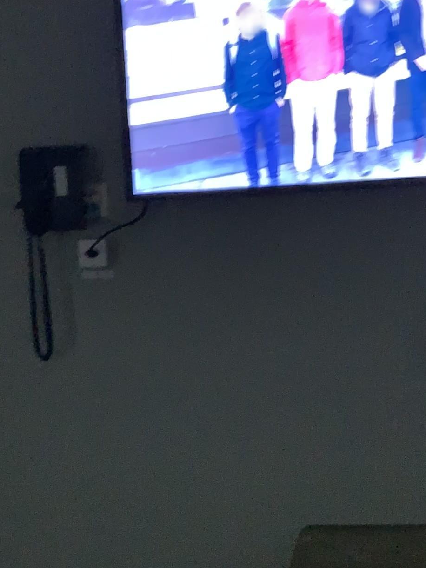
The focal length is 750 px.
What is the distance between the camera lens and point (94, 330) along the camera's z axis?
193cm

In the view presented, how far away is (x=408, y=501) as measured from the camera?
1.92 m

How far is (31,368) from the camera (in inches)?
76.9

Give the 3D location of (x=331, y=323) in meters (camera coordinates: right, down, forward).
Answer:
(0.30, 0.10, 1.89)

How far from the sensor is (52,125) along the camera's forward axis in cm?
188

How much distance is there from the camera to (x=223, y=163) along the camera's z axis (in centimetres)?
178

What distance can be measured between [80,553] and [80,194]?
97 cm

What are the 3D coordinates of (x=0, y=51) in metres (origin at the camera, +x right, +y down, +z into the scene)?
(-0.54, -0.59, 1.86)

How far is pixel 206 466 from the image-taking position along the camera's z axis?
1951mm

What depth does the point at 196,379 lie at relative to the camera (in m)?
1.93

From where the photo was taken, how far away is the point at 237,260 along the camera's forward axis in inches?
74.2

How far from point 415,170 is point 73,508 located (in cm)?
124

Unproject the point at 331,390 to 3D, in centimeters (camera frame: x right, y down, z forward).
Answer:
(30, 27, 190)

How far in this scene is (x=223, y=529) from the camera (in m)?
1.96

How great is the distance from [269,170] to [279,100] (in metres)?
0.16

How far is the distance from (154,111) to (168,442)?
2.78 feet

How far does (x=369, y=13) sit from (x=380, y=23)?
0.11 feet
